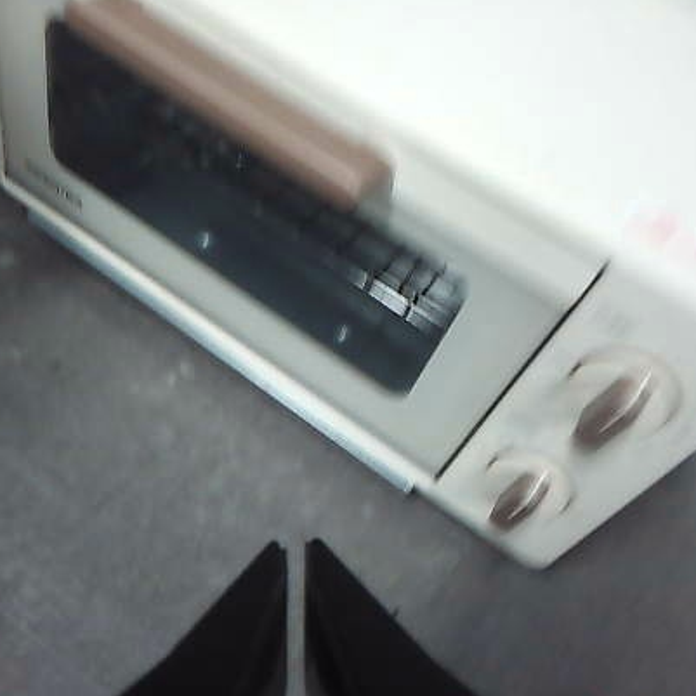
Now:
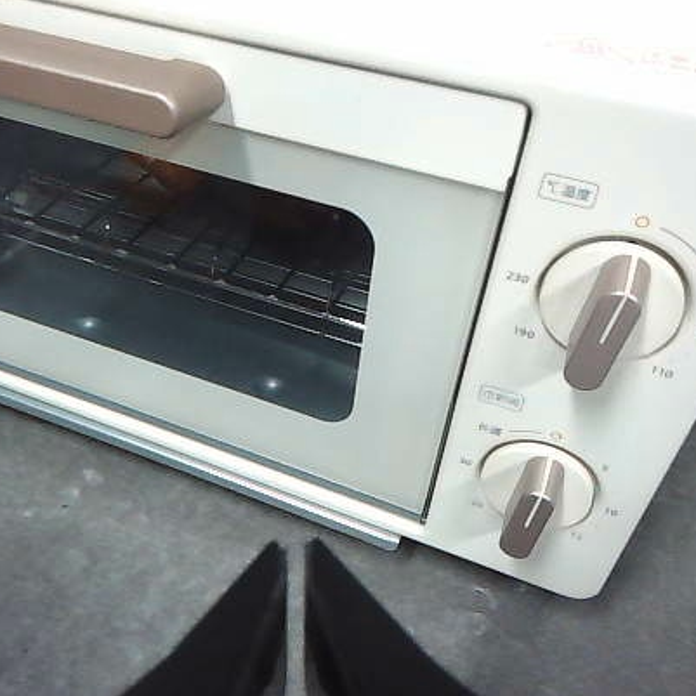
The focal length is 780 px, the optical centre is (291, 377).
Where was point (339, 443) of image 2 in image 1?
[389, 410]
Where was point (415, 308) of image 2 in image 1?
[479, 348]
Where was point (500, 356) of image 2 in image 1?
[530, 401]
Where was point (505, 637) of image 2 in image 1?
[469, 574]
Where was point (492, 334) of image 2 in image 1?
[529, 386]
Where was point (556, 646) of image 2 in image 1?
[502, 590]
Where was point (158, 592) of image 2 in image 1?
[223, 475]
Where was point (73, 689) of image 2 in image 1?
[153, 531]
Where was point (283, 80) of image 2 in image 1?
[436, 178]
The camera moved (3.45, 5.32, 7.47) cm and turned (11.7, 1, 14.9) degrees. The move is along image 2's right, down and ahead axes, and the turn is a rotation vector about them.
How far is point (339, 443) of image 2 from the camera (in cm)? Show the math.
Match in image 1: (389, 410)
Lens distortion: small
Without the rotation = (389, 410) rotated by (-11.7, -1, -14.9) degrees = (404, 546)
Disparity in y = 546 − 443 = 103 px
Pixels from centre = 546 − 377 = 169 px
Depth = (focal length × move down − pixels from centre × move ahead) / disparity = (780 × 5.32 − 169 × 7.47) / 103 = (4149.6 − 1262.43) / 103 = 2887.17 / 103 = 28.0 cm
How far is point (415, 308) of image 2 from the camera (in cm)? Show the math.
Match in image 1: (479, 348)
Lens distortion: small
Without the rotation = (479, 348) rotated by (-11.7, -1, -14.9) degrees = (473, 460)
Disparity in y = 460 − 308 = 152 px
Pixels from centre = 460 − 377 = 83 px
Depth = (focal length × move down − pixels from centre × move ahead) / disparity = (780 × 5.32 − 83 × 7.47) / 152 = (4149.6 − 620.01) / 152 = 3529.59 / 152 = 23.2 cm
